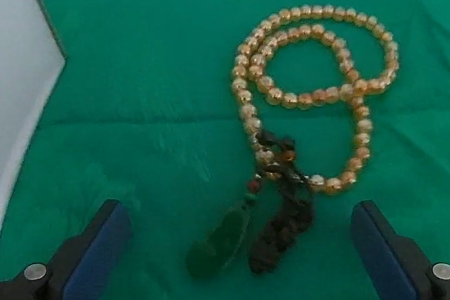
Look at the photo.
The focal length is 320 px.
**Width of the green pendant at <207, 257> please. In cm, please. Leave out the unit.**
1.2

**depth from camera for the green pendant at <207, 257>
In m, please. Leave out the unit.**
0.112

